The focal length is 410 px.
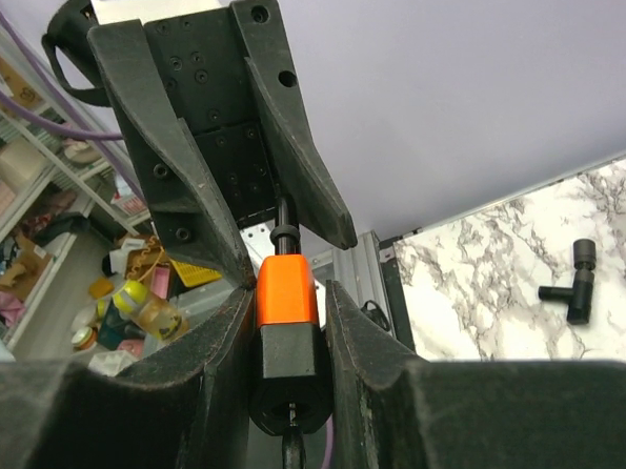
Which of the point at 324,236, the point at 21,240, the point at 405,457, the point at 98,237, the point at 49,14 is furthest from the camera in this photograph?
the point at 98,237

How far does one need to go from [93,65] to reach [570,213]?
0.688m

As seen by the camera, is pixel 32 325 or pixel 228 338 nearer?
pixel 228 338

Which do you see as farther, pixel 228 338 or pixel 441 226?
pixel 441 226

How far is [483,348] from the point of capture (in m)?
0.582

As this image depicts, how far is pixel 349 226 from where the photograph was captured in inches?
5.73

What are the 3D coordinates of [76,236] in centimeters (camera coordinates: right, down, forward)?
(-135.4, 0.9, 233.9)

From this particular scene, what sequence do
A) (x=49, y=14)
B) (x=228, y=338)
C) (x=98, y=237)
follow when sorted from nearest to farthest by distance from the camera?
(x=228, y=338)
(x=49, y=14)
(x=98, y=237)

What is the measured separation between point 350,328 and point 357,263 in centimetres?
72.3

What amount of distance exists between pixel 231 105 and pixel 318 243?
68.2 cm

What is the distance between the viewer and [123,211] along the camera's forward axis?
7.953ft

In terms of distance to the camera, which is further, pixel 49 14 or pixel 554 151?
pixel 554 151

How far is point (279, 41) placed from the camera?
0.601ft

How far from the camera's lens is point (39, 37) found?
583mm

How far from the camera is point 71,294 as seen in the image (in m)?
2.472

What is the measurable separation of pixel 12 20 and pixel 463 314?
77.7 cm

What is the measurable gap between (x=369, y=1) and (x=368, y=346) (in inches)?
23.33

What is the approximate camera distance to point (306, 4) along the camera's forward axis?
1.855ft

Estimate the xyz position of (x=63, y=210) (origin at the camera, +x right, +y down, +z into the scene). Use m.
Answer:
(-1.511, -0.143, 2.474)

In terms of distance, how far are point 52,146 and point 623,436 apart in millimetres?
2691

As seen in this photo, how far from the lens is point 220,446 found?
76 mm

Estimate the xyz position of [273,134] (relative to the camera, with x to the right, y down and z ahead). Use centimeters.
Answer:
(-1.8, -4.4, 18.1)

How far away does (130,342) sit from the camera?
2073 mm
